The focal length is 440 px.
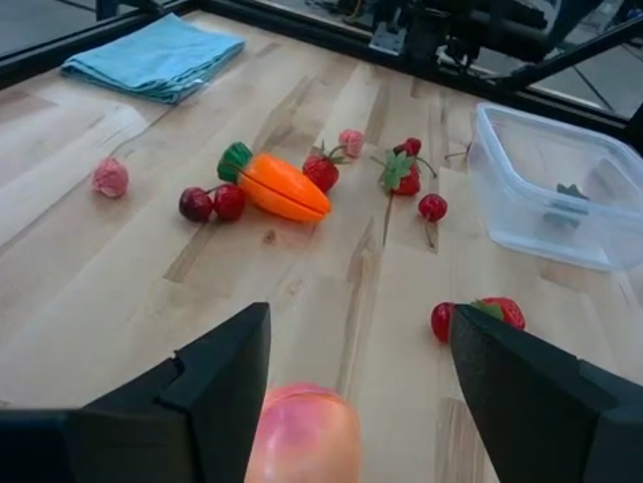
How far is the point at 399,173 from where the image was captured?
41.8 centimetres

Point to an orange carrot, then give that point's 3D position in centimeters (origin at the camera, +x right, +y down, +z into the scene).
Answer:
[279,188], at (-3.3, -4.1, 33.7)

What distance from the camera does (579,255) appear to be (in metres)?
0.39

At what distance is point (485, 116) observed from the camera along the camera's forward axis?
0.46 m

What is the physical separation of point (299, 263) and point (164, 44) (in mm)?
396

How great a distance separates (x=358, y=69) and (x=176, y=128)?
36.0 cm

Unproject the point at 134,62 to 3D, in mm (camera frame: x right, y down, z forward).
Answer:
(-213, -203, 493)

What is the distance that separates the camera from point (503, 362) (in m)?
0.08

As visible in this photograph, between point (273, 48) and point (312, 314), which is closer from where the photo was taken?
point (312, 314)

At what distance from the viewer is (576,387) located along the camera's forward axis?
0.06 meters

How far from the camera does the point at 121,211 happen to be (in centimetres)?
32.2

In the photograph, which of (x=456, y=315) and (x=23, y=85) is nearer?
(x=456, y=315)

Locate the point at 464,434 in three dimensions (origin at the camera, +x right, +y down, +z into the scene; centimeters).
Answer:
(8.2, 11.1, 24.7)

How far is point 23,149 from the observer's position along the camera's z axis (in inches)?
13.75

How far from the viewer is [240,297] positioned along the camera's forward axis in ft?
0.94

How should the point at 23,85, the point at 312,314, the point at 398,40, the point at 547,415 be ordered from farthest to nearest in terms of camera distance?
the point at 398,40 > the point at 23,85 > the point at 312,314 > the point at 547,415

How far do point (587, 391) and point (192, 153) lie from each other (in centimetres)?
38.7

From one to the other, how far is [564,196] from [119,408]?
378 millimetres
